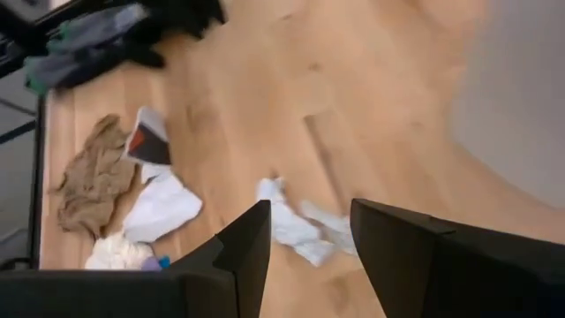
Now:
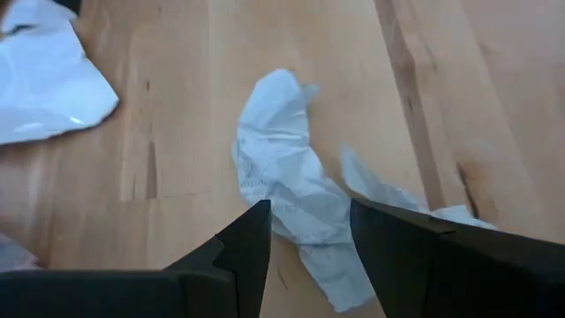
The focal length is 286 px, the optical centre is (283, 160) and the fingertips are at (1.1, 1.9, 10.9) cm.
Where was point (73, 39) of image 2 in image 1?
[176, 179]
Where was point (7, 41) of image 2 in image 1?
[148, 187]
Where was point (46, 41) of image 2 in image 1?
[164, 183]
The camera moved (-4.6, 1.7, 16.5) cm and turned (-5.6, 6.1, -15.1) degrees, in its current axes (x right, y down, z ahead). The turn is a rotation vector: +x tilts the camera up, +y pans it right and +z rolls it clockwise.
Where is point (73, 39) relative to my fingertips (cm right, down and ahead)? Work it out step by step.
Match in image 1: (176, 179)
Lens distortion: small
Without the rotation = (176, 179) rotated by (5.6, -6.1, 15.1) degrees = (142, 117)
Parallax in y = 117 − 39 = 78 px
Pixels from centre = 117 − 160 = -43 px
Depth = (focal length × move down − pixels from centre × move ahead) ÷ parallax = (286 × 1.7 − (-43) × 16.5) ÷ 78 = (486.2 − (-709.5)) ÷ 78 = 1195.7 ÷ 78 = 15.3 cm
Right of the camera ≈ -11.4 cm
Down from the camera ≈ -6.6 cm
Offset = (right, down, depth) − fingertips = (-11.4, -6.6, 15.3) − (1.1, 1.9, 10.9) = (-12.5, -8.5, 4.4) cm
Between the fingers? no
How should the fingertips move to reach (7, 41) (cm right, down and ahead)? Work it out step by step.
Match in image 1: (148, 187)
Lens distortion: small
Without the rotation = (148, 187) rotated by (5.6, -6.1, 15.1) degrees = (110, 118)
Parallax in x = 110 − 7 = 103 px
Pixels from centre = 110 − 283 = -173 px
Depth = (focal length × move right − pixels from centre × move ahead) ÷ parallax = (286 × (-4.6) − (-173) × 16.5) ÷ 103 = (-1315.6 − (-2854.5)) ÷ 103 = 1538.9 ÷ 103 = 14.9 cm
Right of the camera = (x − centre x) × depth ÷ focal length = (7 − 283) × 14.9 ÷ 286 = -14.4 cm
Down from the camera = (y − centre y) × depth ÷ focal length = (41 − 160) × 14.9 ÷ 286 = -6.2 cm
Offset = (right, down, depth) − fingertips = (-14.4, -6.2, 14.9) − (1.1, 1.9, 10.9) = (-15.5, -8.1, 4.0) cm
Between the fingers? no
